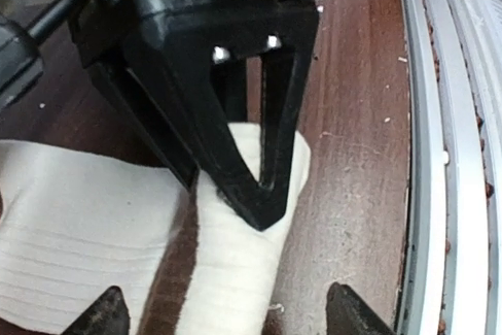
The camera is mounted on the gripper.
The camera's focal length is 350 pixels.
Seen from the wrist camera, the white sock seen at <61, 230> is offset from the fingertips by 7.0 cm left.
To center on the metal rail seen at <462, 178>, the arm must translate right.
The remaining forward travel before the fingers are even with the white sock seen at <61, 230> is 3.5 cm.
